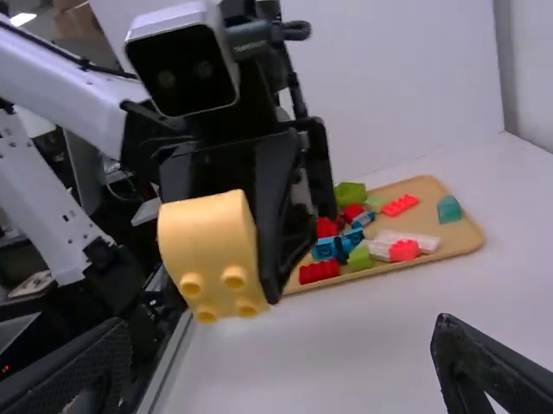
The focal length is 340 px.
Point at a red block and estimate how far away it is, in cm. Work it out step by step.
Location: (406, 202)
Endpoints: (385, 213), (415, 197)
Size in pixels = √((415 − 385)² + (213 − 197)²) = 34 px
True size ≈ 6.6 cm
Distance = focal length × true size / size in pixels = 340 × 6.6 / 34 = 66.0 cm
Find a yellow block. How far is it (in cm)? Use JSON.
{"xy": [206, 233], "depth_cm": 11.7}
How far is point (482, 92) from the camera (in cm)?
74.5
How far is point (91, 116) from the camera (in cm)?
27.2
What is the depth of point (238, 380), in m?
0.433
